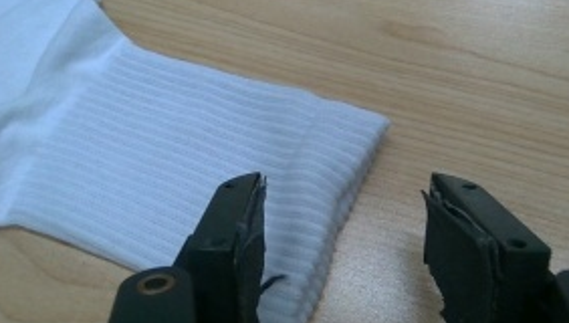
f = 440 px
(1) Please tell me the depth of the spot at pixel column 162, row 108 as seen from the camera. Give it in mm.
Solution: 159 millimeters or so.
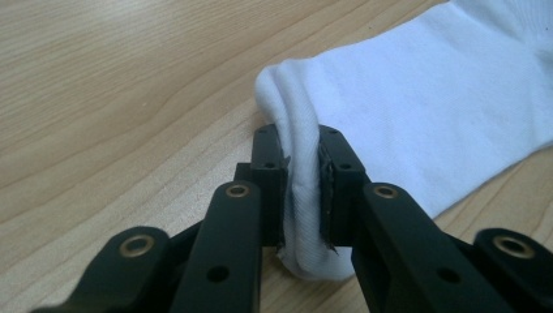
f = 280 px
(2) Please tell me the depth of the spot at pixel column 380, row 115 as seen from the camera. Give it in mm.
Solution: 122 millimeters or so.
